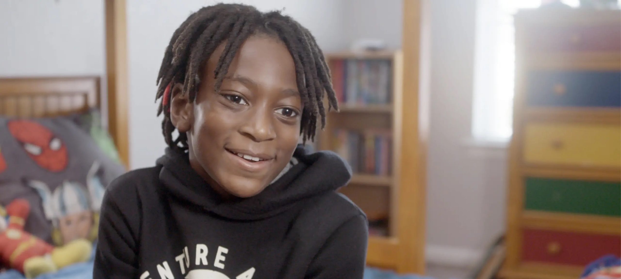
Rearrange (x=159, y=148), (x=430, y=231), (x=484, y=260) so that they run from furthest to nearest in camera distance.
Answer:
1. (x=430, y=231)
2. (x=484, y=260)
3. (x=159, y=148)

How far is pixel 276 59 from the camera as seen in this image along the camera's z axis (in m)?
0.75

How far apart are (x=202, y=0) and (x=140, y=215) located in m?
0.61

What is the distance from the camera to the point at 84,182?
1.47 m

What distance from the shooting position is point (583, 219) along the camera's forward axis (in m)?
2.13

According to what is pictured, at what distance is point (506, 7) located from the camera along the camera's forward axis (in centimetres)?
282

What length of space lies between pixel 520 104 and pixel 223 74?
1703 mm

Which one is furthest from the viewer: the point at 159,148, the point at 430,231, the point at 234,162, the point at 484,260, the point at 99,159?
the point at 430,231

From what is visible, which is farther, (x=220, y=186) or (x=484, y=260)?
(x=484, y=260)

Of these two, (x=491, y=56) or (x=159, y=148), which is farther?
(x=491, y=56)

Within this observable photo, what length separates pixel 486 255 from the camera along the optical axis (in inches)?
102

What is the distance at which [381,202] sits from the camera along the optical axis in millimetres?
2885

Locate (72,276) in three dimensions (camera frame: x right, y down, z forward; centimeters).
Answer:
(-51, 29, 128)

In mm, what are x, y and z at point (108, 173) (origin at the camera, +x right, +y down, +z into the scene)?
(-516, 87, 1527)

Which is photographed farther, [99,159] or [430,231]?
[430,231]

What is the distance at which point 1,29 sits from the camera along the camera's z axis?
149 cm

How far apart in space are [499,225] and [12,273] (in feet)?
7.28

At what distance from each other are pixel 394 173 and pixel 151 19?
4.47 ft

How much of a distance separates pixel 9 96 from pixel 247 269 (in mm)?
1055

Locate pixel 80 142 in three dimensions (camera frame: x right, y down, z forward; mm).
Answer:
(-588, 7, 1530)

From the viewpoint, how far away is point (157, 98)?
2.91 ft

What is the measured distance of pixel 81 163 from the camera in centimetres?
149

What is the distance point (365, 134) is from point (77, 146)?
5.00 ft
